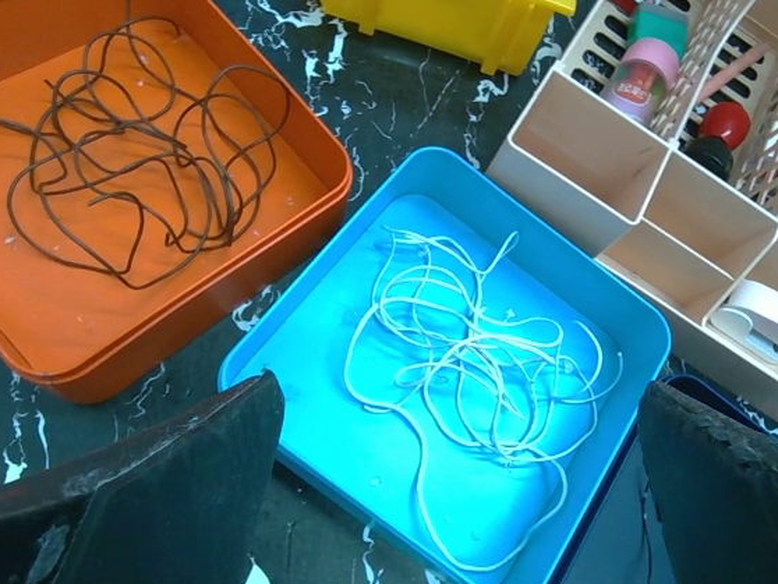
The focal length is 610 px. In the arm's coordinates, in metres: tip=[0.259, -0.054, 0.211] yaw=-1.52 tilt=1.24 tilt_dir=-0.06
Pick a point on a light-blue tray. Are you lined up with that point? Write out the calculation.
Light-blue tray: at (350, 448)
Going straight down, the gripper lands at: (352, 467)
Gap right in the picture ≈ -0.001 m
Gap up in the picture ≈ 0.010 m
Picture right, in the arm's axes = (cos(yaw), sin(yaw)) = (cos(-1.52), sin(-1.52)) = (0.051, -0.999)
Picture up, in the arm's axes = (-sin(yaw), cos(yaw)) = (0.999, 0.051)
Move = gap right · picture right + gap up · picture up = -0.001 · (0.051, -0.999) + 0.010 · (0.999, 0.051) = (0.010, 0.002) m
New position = tip + move = (0.259, -0.054) + (0.010, 0.002) = (0.269, -0.052) m
Distance to move = √(0.010² + 0.002²) = 0.010 m
Lined up (within 0.02 m)? 0.010 < 0.02, so yes
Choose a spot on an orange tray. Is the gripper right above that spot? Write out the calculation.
Orange tray: at (78, 332)
Going straight down, the gripper lands at: (352, 467)
Gap right in the picture ≈ -0.144 m
Gap up in the picture ≈ 0.063 m
Picture right, in the arm's axes = (cos(yaw), sin(yaw)) = (cos(-1.52), sin(-1.52)) = (0.051, -0.999)
Picture up, in the arm's axes = (-sin(yaw), cos(yaw)) = (0.999, 0.051)
Move = gap right · picture right + gap up · picture up = -0.144 · (0.051, -0.999) + 0.063 · (0.999, 0.051) = (0.056, 0.147) m
New position = tip + move = (0.259, -0.054) + (0.056, 0.147) = (0.315, 0.093) m
Distance to move = √(0.056² + 0.147²) = 0.157 m
Lined up (within 0.02 m)? 0.157 ≥ 0.02, so no
